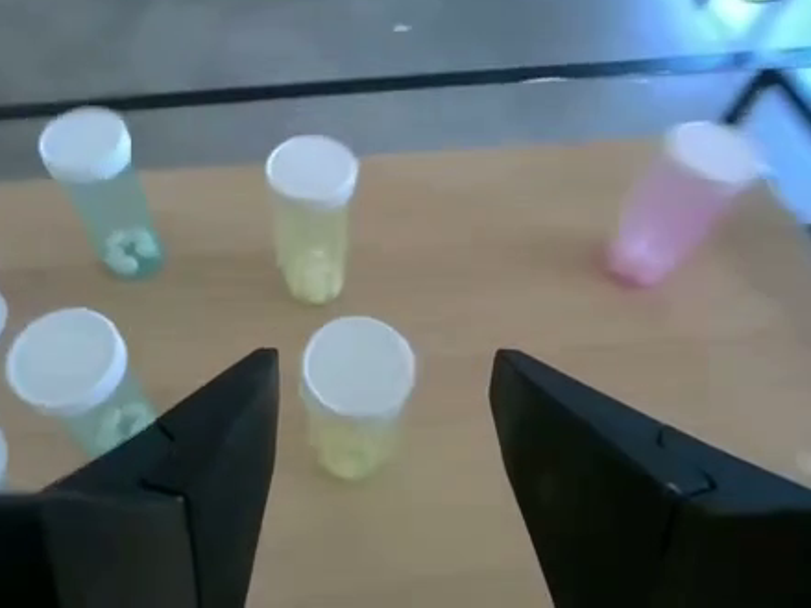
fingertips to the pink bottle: 13.9 centimetres.
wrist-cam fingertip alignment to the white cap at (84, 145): 8.5 centimetres left, 3.2 centimetres up.
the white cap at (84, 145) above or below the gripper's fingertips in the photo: Above.
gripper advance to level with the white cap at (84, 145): 8.9 centimetres.
